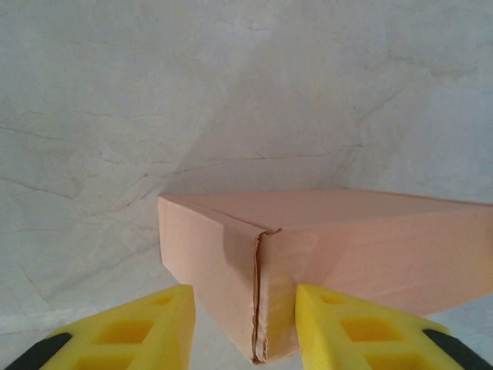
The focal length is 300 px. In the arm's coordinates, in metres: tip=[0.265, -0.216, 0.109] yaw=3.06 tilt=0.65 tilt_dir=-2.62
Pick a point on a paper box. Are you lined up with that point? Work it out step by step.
Paper box: pixel (414, 254)
Where the gripper would land if lowered vertically: (242, 298)
Gap right in the image ≈ 0.078 m
Gap up in the image ≈ 0.002 m
Image right, in the arm's axes = (cos(yaw), sin(yaw)) = (cos(3.06), sin(3.06)) = (-0.997, 0.082)
Image up, in the arm's axes = (-sin(yaw), cos(yaw)) = (-0.082, -0.997)
Move = gap right × image right + gap up × image up = 0.078 × (-0.997, 0.082) + 0.002 × (-0.082, -0.997) = (-0.078, 0.004) m
Goal = tip + move = (0.265, -0.216) + (-0.078, 0.004) = (0.187, -0.212) m
Distance to move = √((-0.078)² + 0.004²) = 0.078 m
Lined up (within 0.02 m)? 0.078 ≥ 0.02, so no
